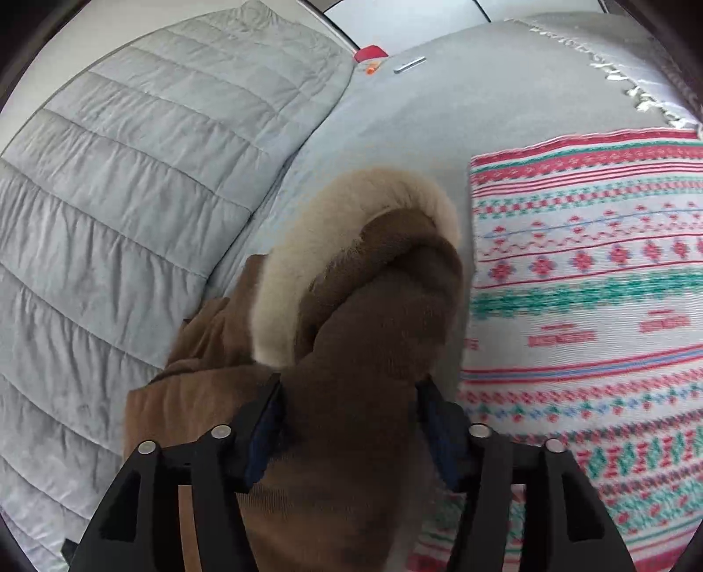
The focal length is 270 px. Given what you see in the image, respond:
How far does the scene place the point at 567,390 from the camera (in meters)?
0.105

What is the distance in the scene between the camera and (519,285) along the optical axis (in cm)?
14.6

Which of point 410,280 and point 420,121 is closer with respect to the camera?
point 410,280

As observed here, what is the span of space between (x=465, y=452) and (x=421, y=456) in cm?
3.4

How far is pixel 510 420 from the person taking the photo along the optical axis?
0.118m

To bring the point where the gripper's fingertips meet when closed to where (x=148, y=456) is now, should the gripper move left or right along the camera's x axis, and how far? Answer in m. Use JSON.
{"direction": "left", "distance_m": 0.062}

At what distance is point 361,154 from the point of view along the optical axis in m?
0.358

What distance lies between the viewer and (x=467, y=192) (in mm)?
207

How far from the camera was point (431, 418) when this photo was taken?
8.6 cm

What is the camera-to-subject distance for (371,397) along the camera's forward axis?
9.6cm

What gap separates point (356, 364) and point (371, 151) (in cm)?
35.1

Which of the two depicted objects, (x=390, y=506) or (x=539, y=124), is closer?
(x=390, y=506)

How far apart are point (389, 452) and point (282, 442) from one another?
0.134ft

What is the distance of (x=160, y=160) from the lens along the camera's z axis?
31.4cm

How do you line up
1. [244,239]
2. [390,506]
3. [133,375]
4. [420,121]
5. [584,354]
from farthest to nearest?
[244,239] > [420,121] > [133,375] > [584,354] > [390,506]

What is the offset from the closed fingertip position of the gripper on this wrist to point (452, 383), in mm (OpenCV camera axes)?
(57, 8, 20)

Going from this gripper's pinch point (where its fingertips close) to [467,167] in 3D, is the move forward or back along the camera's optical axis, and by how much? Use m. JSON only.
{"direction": "forward", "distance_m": 0.090}

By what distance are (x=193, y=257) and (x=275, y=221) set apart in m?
0.138

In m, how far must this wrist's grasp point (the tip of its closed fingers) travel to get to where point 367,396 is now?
0.034

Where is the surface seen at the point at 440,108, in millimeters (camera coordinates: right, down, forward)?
(127, -294, 305)

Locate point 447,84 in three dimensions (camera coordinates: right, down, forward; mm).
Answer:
(164, -392, 336)

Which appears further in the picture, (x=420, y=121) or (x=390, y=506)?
(x=420, y=121)

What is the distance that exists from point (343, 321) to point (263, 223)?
36.9 centimetres

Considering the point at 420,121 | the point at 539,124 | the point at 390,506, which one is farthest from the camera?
the point at 420,121

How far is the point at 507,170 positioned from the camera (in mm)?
187

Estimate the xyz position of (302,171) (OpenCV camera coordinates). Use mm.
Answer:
(-93, -250, 448)

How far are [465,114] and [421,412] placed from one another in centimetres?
35.4
